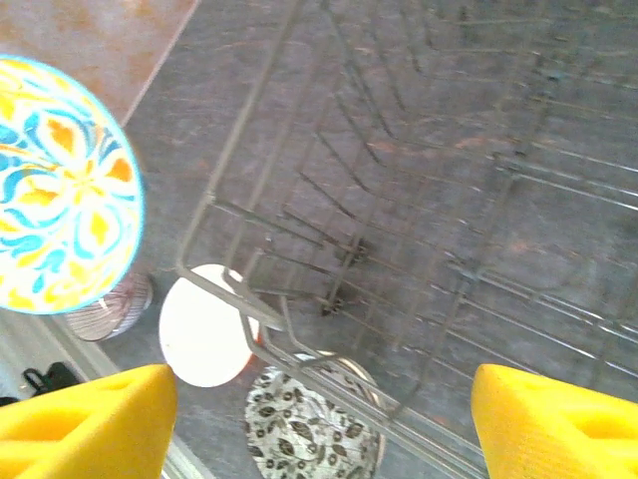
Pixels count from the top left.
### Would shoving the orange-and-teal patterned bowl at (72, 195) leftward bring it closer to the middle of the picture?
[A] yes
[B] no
B

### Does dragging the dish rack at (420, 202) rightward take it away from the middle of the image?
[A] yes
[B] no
A

